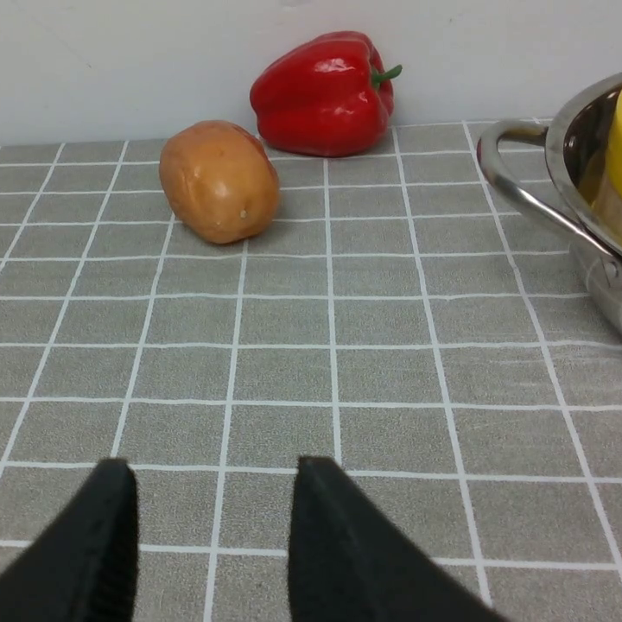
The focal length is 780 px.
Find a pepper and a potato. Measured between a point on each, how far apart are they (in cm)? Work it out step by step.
Pepper: at (322, 92), depth ≈ 48.2 cm
Potato: at (218, 178), depth ≈ 41.3 cm
Difference in the image plane ≈ 9.3 cm
Depth difference = 48.2 - 41.3 = 6.9 cm
Total distance = √(difference in the image plane² + depth difference²) = √(9.3² + 6.9²) = 11.6 cm
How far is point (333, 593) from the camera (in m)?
0.090
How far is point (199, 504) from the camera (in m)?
0.299
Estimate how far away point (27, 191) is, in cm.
51.1
